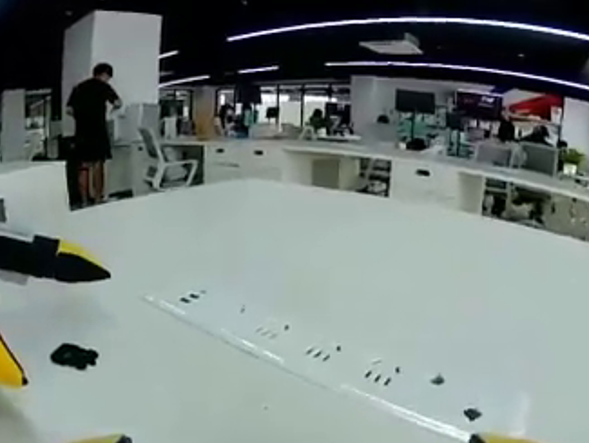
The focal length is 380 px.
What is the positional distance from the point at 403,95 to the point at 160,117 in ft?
8.717

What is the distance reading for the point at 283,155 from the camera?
244.8 centimetres

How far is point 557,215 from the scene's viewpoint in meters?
2.548

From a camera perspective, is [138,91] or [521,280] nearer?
[521,280]

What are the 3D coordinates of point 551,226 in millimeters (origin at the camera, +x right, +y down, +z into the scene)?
(2067, -35, 2593)

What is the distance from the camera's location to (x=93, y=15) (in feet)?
12.226

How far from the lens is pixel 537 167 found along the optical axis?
2.638 m

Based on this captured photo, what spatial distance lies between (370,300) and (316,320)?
0.196 ft

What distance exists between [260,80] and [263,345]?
499.5 centimetres

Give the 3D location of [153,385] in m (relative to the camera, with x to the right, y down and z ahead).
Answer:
(-0.081, 0.090, 0.191)

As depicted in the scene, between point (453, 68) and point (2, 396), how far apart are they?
17.607ft

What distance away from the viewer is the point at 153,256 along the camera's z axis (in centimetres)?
39.4

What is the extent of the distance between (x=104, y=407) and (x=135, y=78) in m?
4.937

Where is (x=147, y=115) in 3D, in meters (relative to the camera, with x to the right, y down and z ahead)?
(-1.466, -1.106, 3.580)

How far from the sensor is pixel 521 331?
0.254 metres

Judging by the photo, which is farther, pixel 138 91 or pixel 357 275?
pixel 138 91

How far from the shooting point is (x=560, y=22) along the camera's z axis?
110.75 inches

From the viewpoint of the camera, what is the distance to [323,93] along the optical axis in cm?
457.5

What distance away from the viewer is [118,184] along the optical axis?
3958 mm

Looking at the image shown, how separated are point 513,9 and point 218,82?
147.02 inches

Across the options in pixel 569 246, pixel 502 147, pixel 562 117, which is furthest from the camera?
pixel 562 117

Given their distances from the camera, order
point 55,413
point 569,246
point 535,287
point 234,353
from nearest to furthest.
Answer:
point 55,413 → point 234,353 → point 535,287 → point 569,246

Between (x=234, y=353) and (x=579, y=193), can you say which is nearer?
(x=234, y=353)
